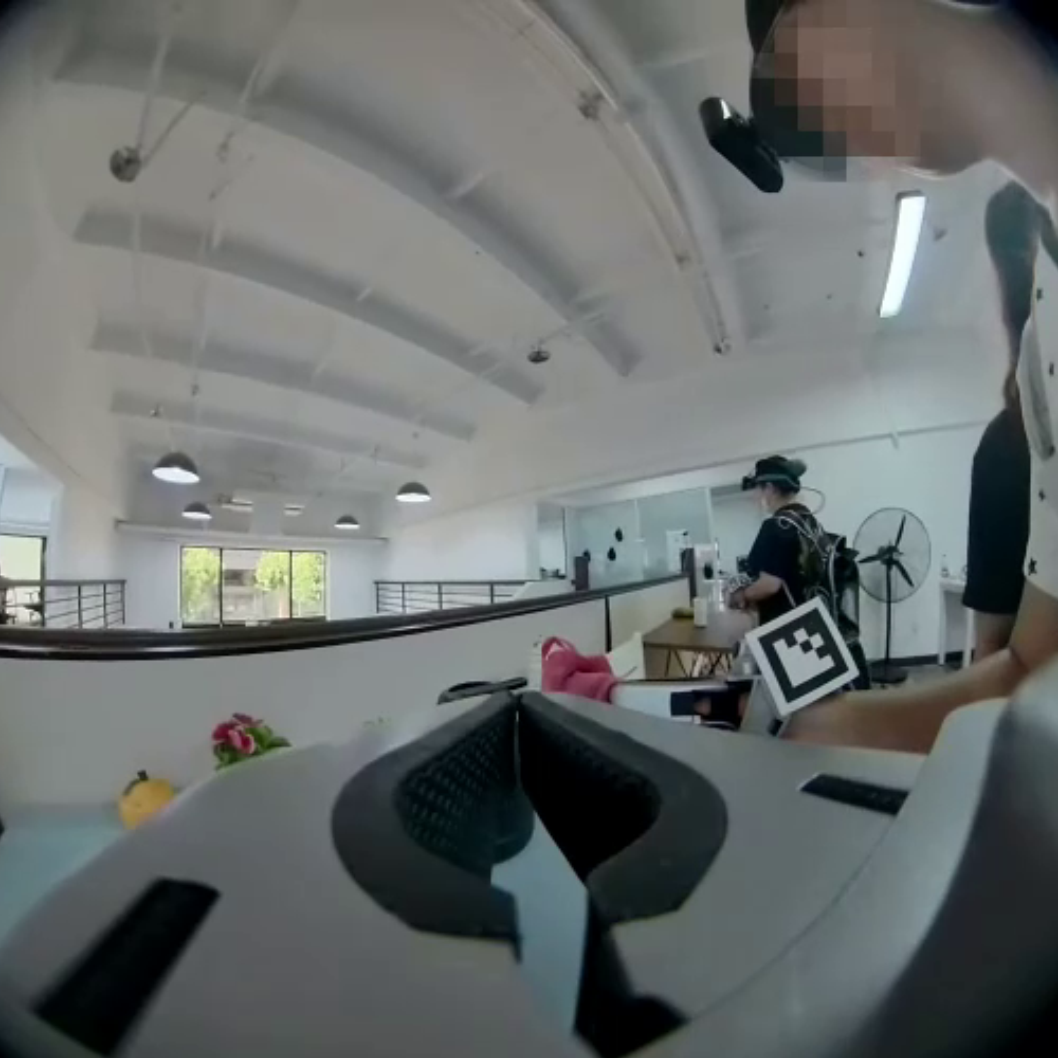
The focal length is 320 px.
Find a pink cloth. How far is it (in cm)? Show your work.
Pixel: (566, 671)
Endpoints: (543, 662), (614, 676)
Apparent span = sqrt((614 - 543)**2 + (676 - 662)**2) = 72 px
Physical span ~ 6.8 cm
Distance = focal length * physical span / apparent span = 320 * 6.8 / 72 = 30.2 cm
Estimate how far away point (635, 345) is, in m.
3.214
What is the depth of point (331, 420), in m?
4.120
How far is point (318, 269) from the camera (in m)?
2.043
